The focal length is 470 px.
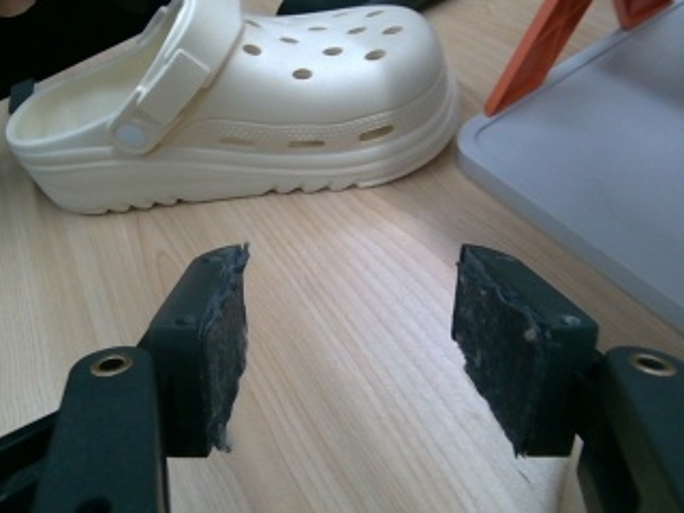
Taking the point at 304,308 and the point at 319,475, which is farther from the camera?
the point at 304,308

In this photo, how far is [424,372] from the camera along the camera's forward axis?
0.195m

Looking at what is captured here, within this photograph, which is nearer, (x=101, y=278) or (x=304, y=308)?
(x=304, y=308)

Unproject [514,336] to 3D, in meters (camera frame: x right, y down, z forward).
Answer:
(0.029, 0.014, 0.081)

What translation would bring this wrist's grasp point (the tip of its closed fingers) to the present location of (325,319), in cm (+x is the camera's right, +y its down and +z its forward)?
(-0.9, 2.3, 10.3)

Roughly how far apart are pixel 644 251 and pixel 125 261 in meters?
0.256

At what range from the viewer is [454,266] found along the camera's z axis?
223mm

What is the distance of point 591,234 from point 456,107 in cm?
10.3

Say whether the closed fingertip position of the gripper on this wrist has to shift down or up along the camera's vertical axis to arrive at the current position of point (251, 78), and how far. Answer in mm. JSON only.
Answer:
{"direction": "up", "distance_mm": 92}

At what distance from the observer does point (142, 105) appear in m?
0.218

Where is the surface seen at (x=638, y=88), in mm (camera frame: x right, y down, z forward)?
(160, -91, 260)

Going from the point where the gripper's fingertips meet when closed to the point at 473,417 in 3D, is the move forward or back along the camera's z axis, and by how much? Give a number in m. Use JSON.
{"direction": "forward", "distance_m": 0.070}

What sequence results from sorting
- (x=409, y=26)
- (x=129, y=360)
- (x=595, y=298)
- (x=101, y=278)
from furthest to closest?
1. (x=101, y=278)
2. (x=409, y=26)
3. (x=595, y=298)
4. (x=129, y=360)

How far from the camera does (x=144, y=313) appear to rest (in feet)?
0.764

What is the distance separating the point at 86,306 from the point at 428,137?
0.204 m

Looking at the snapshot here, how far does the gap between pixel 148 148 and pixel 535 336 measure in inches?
8.63

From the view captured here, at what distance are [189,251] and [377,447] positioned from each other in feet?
0.472

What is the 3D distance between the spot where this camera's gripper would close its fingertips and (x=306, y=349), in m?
0.104

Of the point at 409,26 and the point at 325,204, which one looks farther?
the point at 325,204

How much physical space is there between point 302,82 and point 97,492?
205 millimetres

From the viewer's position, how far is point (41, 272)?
0.855ft

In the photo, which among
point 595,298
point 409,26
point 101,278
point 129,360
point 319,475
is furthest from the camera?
point 101,278

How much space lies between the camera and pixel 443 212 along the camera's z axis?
9.52 inches

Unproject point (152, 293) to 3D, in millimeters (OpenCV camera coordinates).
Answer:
(-100, 20, 239)

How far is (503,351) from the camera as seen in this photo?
8.5 cm

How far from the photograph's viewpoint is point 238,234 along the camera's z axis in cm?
25.4

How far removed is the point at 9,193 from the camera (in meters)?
0.309
